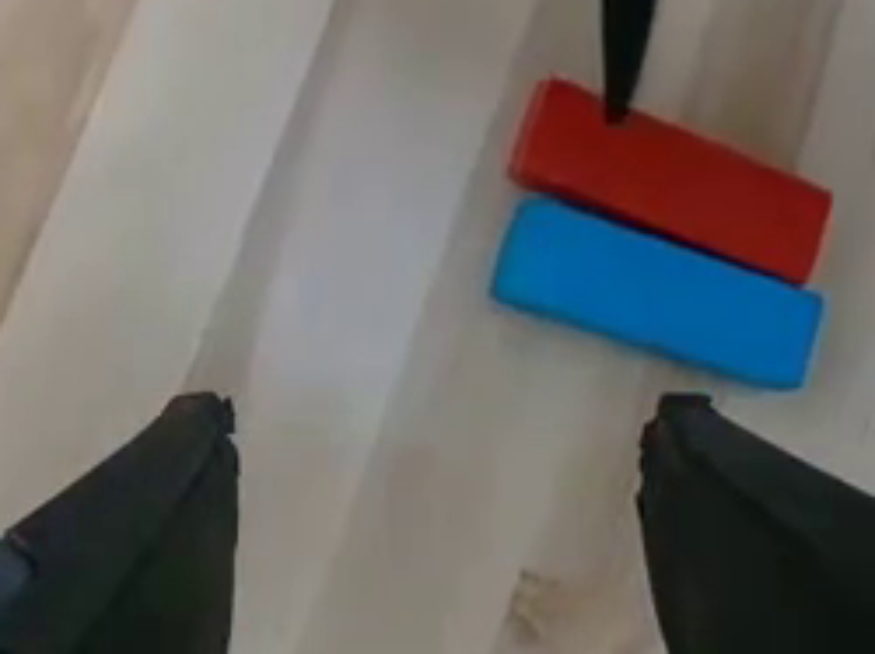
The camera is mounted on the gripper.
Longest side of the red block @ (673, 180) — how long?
0.078 m.
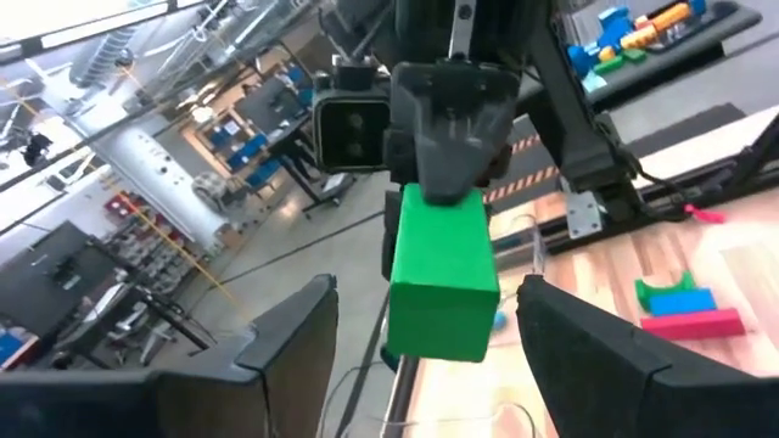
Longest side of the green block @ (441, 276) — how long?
0.051 m.
